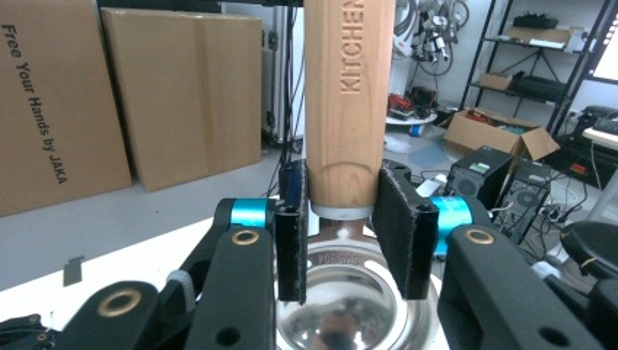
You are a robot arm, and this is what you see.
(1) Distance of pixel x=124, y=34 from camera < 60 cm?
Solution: No.
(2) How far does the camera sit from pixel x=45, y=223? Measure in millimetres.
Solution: That's 1474 mm.
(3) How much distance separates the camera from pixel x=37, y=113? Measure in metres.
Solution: About 1.378 m.
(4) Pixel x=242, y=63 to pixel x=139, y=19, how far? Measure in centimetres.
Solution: 56.2 cm
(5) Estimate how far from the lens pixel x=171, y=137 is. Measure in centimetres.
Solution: Approximately 171.3 cm.
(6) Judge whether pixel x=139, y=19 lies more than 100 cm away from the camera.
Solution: Yes.
